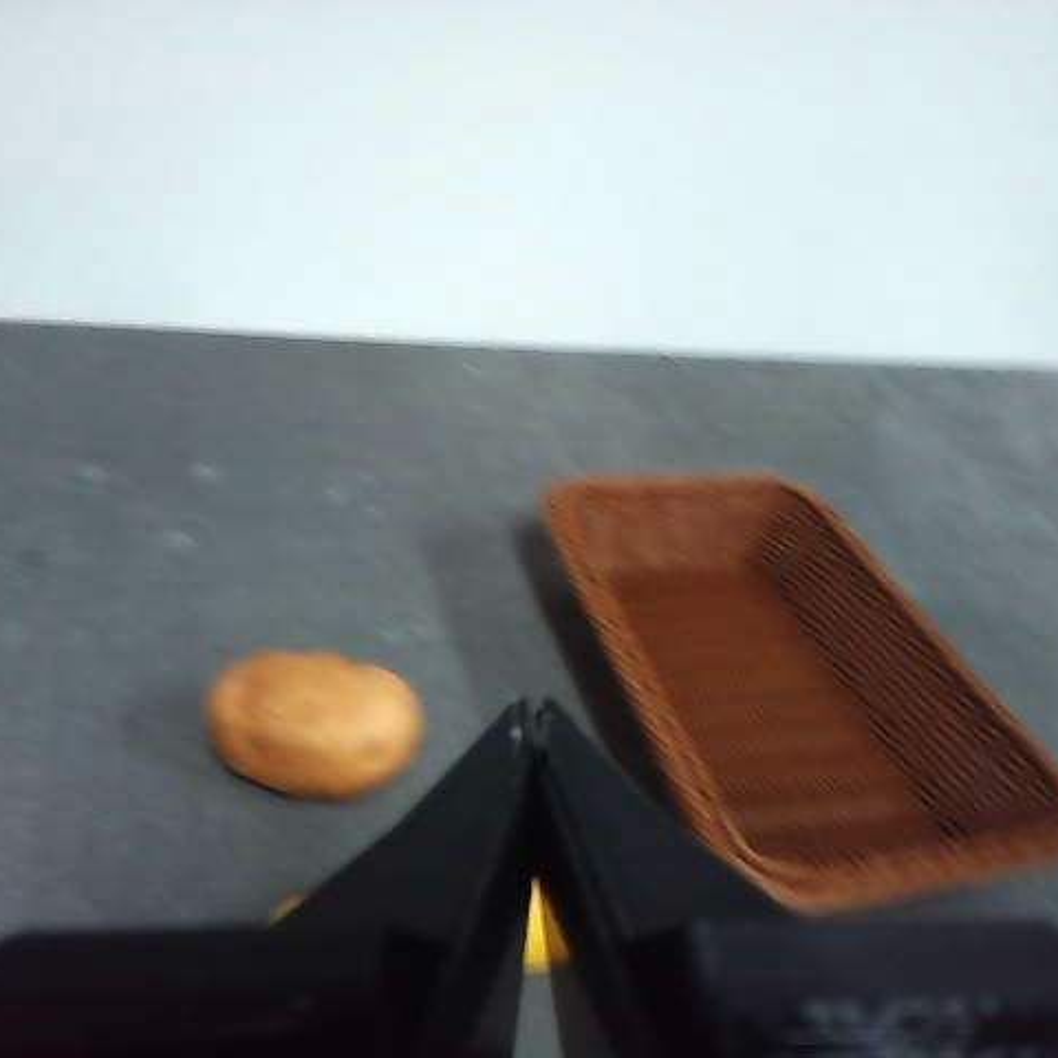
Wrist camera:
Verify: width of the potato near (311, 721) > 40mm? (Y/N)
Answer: Y
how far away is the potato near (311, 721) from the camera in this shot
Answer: Around 420mm
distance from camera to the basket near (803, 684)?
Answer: Around 581mm
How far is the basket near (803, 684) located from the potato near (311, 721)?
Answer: Around 297mm
